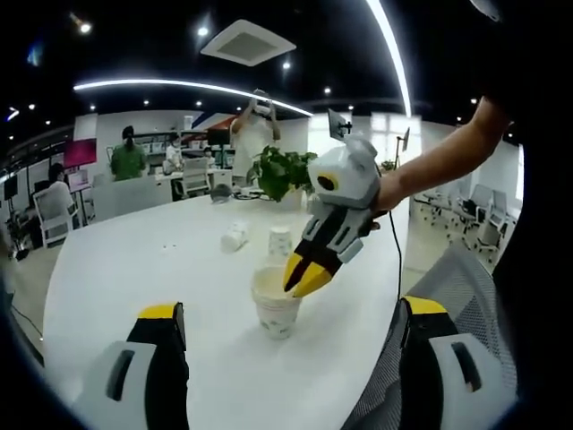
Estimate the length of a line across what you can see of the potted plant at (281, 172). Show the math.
Real size ≈ 23.6 cm
Edge pixels: (276, 200), (285, 152)
Size in the image = √((285 − 276)² + (200 − 152)²) = 49 px
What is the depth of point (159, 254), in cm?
45.1
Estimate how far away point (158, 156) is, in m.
4.081
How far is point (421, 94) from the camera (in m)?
2.883
